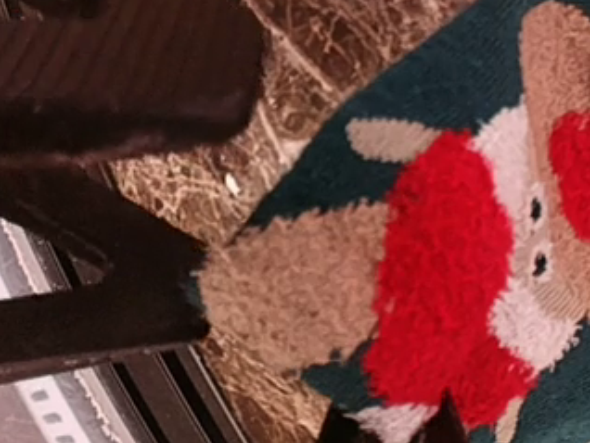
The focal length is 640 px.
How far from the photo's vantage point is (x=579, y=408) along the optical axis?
95 mm

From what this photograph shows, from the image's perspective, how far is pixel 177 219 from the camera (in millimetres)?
175

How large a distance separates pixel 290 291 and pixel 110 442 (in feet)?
0.632

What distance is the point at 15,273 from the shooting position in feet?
0.748

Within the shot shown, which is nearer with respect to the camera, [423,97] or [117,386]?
[423,97]

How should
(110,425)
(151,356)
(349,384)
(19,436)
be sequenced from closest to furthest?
(349,384)
(151,356)
(110,425)
(19,436)

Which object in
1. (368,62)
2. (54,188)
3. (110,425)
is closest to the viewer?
(54,188)

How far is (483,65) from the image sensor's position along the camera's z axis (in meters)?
0.075

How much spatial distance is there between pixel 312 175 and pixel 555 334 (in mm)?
48

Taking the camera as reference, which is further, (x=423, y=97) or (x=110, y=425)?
(x=110, y=425)

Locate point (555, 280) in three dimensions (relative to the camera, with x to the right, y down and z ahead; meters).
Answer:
(0.038, 0.009, 0.088)

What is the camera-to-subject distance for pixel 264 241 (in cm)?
7.1

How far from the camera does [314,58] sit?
0.137 metres

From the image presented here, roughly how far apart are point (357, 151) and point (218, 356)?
0.418 feet

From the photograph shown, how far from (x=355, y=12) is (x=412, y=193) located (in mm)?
70

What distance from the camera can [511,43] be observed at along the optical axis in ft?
0.253

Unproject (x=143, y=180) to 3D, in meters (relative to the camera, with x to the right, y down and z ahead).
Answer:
(-0.043, -0.011, 0.178)

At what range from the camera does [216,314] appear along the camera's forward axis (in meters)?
0.073

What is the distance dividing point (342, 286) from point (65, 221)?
0.042 meters

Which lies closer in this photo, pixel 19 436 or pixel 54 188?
pixel 54 188

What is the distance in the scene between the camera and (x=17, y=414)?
0.894 feet

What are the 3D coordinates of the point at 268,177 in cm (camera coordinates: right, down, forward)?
(-0.7, -1.1, 15.4)

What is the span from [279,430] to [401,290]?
12.6 centimetres
